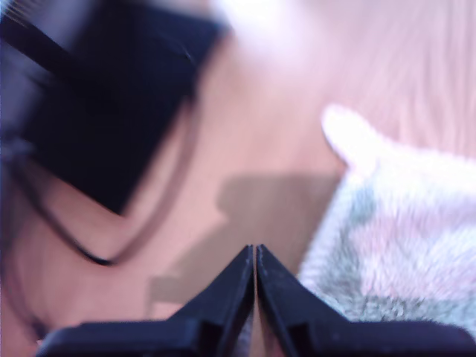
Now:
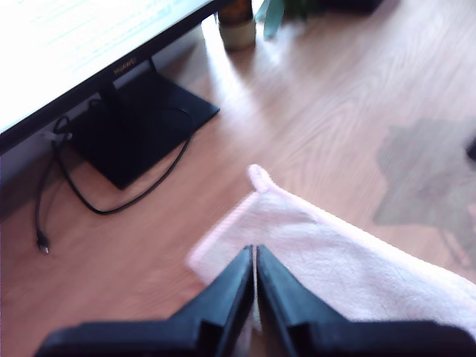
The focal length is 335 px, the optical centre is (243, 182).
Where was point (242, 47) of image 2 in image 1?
out of view
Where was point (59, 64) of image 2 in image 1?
out of view
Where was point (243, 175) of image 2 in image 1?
[316, 136]
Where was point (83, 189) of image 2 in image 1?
[72, 226]
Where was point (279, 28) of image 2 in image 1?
out of view
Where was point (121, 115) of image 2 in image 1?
[83, 87]
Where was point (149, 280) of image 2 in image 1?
out of view
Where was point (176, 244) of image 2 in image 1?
hidden
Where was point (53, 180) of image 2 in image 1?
[29, 221]
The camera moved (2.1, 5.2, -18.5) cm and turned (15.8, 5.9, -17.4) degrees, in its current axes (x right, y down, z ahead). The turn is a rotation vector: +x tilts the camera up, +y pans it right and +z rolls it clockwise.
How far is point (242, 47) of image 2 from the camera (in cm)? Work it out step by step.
Same point in image 1: out of view, so can't triangulate
Depth ~ 57.6 cm
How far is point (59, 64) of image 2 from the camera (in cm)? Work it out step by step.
Same point in image 1: out of view, so can't triangulate
Depth ~ 33.5 cm
